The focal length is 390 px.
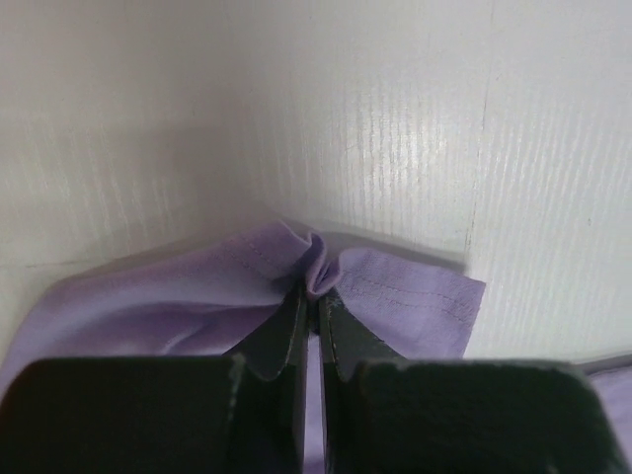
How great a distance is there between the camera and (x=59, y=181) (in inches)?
4.87

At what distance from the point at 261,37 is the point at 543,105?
0.309 ft

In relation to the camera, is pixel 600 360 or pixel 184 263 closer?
pixel 184 263

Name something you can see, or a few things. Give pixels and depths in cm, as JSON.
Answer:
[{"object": "bunched hem", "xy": [316, 265], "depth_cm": 13.7}]

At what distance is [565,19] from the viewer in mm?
119

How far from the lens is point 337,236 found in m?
0.14

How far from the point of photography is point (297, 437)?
74 millimetres

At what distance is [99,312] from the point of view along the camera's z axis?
0.14 m

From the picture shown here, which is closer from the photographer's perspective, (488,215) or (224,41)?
(224,41)

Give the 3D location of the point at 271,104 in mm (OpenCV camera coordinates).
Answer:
(-15, -43, 120)

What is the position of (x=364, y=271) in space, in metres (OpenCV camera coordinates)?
(0.017, 0.010, 0.143)

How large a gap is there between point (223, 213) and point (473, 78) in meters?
0.09

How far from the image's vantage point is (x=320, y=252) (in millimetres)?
137

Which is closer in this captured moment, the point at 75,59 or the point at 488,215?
the point at 75,59

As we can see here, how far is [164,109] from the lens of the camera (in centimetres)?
11.8

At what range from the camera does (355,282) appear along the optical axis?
144mm

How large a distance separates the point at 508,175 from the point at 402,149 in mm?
41

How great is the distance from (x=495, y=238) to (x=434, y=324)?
0.135 feet
